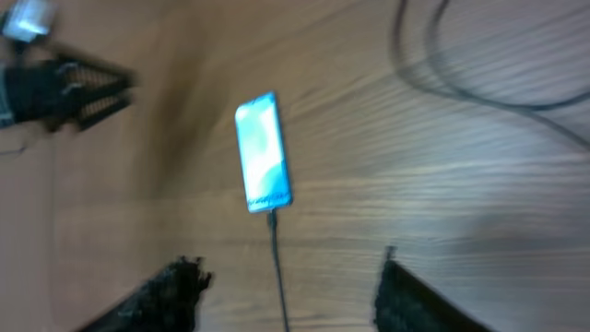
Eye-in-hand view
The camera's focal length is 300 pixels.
To line up with the phone at 267,185, the gripper must shift left.
Looking down the gripper's axis, the fingertips are behind the phone at 267,185 by 294mm.
